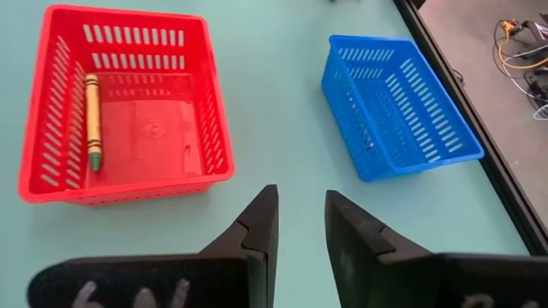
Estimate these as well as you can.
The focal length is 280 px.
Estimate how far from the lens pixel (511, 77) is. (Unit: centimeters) Approximately 213.8 centimeters.
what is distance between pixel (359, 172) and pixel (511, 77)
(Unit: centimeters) Approximately 261.9 centimeters.
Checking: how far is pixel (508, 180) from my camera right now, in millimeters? Approximately 318 millimeters.
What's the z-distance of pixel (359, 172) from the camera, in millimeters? Approximately 275 millimeters.
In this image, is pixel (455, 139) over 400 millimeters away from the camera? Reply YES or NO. NO.
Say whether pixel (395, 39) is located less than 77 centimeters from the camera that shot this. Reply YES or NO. YES.
